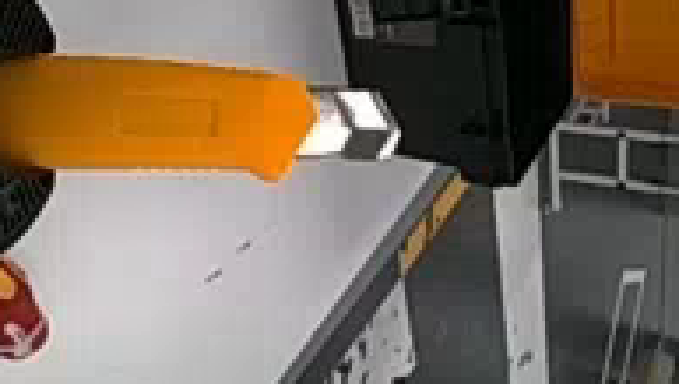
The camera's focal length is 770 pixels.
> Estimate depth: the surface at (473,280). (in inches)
The camera is 128.2in from the surface at (473,280).
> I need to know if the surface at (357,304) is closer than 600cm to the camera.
yes
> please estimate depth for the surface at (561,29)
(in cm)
Roughly 71.5cm from the viewpoint.
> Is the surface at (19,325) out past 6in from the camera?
yes
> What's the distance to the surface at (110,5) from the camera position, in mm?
Looks like 428mm.
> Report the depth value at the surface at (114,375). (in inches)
Maybe 19.1in.
